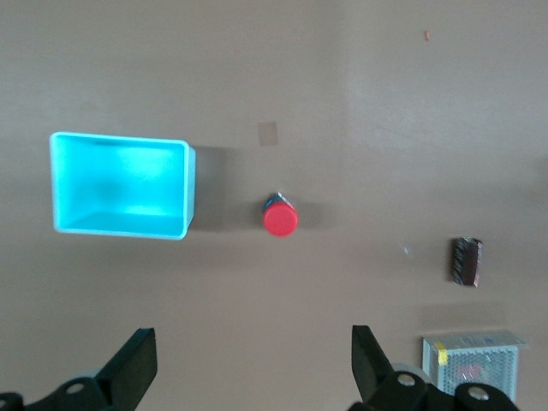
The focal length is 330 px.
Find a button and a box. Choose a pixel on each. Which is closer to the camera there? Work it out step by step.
Button: pixel (281, 219), depth: about 36.3 cm
Box: pixel (120, 184), depth: about 42.7 cm
Comparison: 36.3 < 42.7
Answer: button
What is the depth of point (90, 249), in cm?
44.1
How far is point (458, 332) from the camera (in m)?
0.481
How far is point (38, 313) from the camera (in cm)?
45.4
